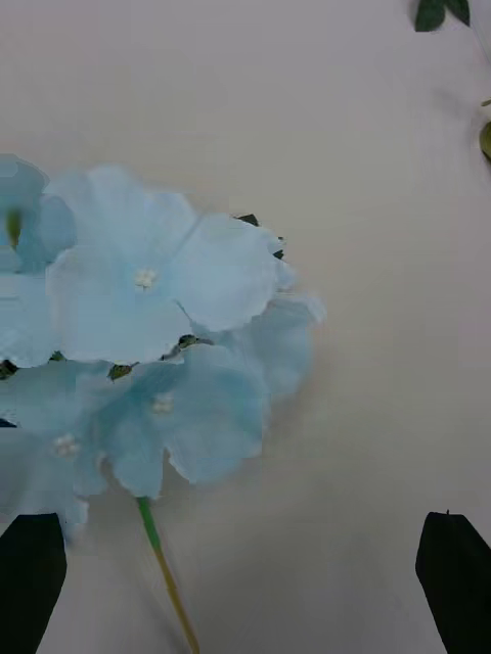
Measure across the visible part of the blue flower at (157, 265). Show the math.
Real span ≈ 5.5 cm
Edge pixels: (52, 265), (275, 265)
Span in the image = 275 - 52 = 223 px
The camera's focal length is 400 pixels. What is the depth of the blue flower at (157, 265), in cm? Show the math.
Depth = focal length × real span / span in the image = 400 × 5.5 / 223 = 9.9 cm
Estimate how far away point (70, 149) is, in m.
0.212
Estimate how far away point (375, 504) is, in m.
0.221
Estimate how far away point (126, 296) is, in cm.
9.4
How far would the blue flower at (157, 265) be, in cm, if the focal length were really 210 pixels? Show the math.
Depth = focal length × real span / span in the image = 210 × 5.5 / 223 = 5.2 cm
